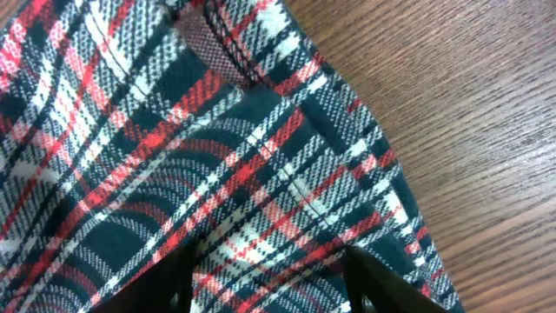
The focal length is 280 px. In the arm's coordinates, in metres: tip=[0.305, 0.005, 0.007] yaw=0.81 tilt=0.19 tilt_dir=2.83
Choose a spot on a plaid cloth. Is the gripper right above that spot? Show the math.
Plaid cloth: at (161, 157)
Where the gripper would land: (274, 257)
Gap right in the image ≈ -0.037 m
Gap up in the image ≈ 0.033 m
Image right, in the arm's axes = (cos(yaw), sin(yaw)) = (cos(0.81), sin(0.81)) = (0.689, 0.724)
Image up, in the arm's axes = (-sin(yaw), cos(yaw)) = (-0.724, 0.689)
Move = gap right · image right + gap up · image up = -0.037 · (0.689, 0.724) + 0.033 · (-0.724, 0.689) = (-0.049, -0.004) m
Target = tip + move = (0.305, 0.005) + (-0.049, -0.004) = (0.256, 0.001) m
Length of the move = √((-0.049)² + (-0.004)²) = 0.049 m
Lined up (within 0.02 m)? 0.049 ≥ 0.02, so no
